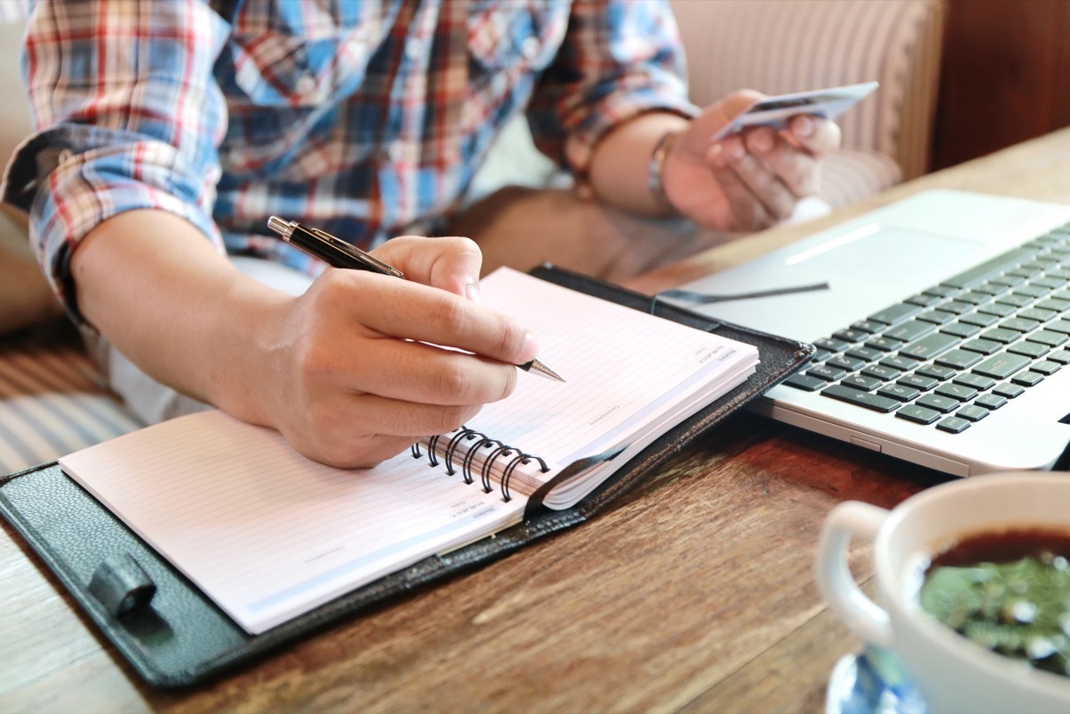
<question>The black and gold pen at [359, 262] closer than 89 centimeters to the lens?</question>
<answer>Yes</answer>
<question>Depth estimate for the spot at pixel [786, 477], please. Roughly is fine.</question>
<answer>Approximately 56 centimeters</answer>
<question>If I'm looking through this camera, how far away is the notebook page at [278, 514]? Roughly is fine.</question>
<answer>Approximately 53 centimeters</answer>
<question>Compute the depth of the notebook at [428, 488] in camera coordinates. Roughly is fine.</question>
<answer>Approximately 55 centimeters</answer>
